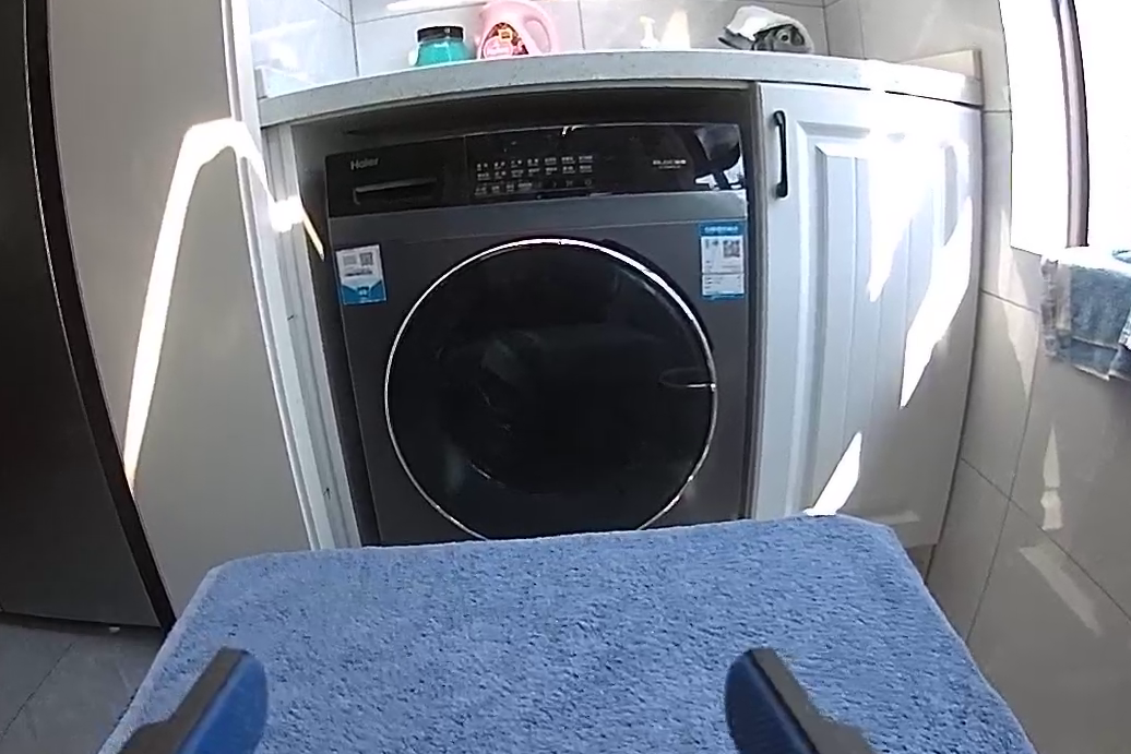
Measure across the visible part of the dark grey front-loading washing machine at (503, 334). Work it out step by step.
True span ≈ 59.5 cm
Edges: (344, 347), (751, 315)
Span in the image = sqrt((751 - 344)^2 + (347 - 315)^2) = 408 px
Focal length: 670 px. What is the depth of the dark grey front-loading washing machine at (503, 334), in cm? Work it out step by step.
Depth = focal length * true span / span in the image = 670 * 59.5 / 408 = 97.7 cm
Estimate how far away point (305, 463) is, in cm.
100.3
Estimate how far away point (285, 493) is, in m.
0.987
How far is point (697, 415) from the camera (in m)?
0.941
